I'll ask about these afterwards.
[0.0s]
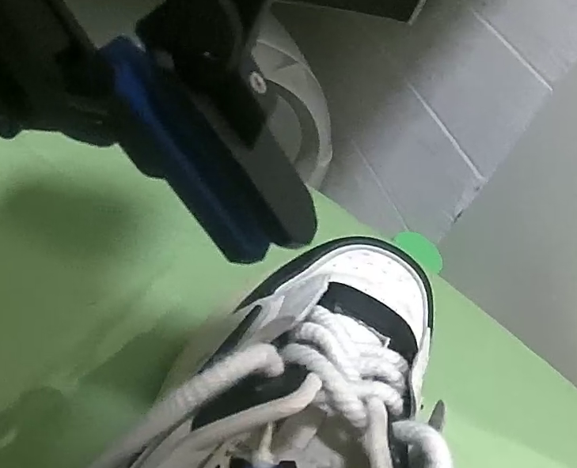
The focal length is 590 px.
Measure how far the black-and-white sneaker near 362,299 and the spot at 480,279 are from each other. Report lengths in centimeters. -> 28.0
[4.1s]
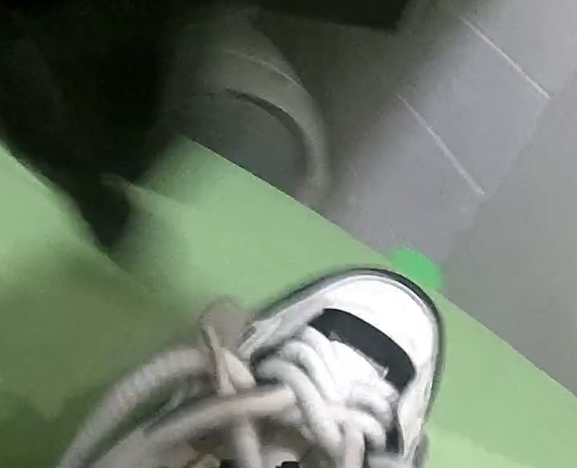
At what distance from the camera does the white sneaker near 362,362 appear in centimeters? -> 19.9
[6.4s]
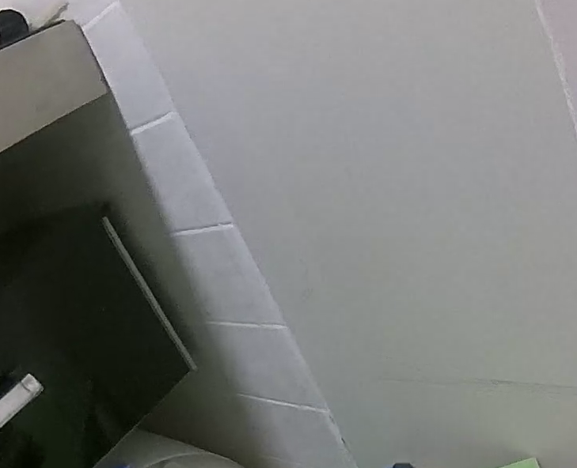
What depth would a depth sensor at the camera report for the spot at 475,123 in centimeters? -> 30.6
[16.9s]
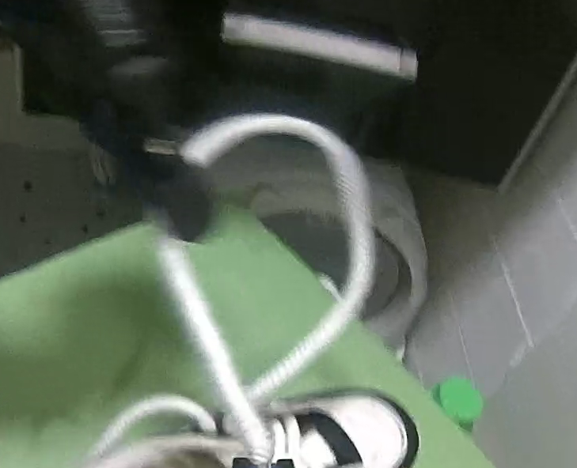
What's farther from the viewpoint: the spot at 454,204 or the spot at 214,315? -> spot at 454,204
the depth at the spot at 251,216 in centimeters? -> 55.0
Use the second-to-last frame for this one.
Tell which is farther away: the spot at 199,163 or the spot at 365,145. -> spot at 199,163
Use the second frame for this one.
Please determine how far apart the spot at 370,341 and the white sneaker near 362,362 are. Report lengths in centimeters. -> 1.7
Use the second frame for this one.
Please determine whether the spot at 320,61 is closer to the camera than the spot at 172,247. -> No.
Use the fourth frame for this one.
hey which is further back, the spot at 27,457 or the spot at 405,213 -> spot at 405,213
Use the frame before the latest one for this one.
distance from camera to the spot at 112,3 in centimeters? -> 41.8
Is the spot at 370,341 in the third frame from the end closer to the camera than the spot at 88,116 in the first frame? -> No.
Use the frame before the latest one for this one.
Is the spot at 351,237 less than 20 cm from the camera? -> No.
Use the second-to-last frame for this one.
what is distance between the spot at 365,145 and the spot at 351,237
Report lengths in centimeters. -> 7.5
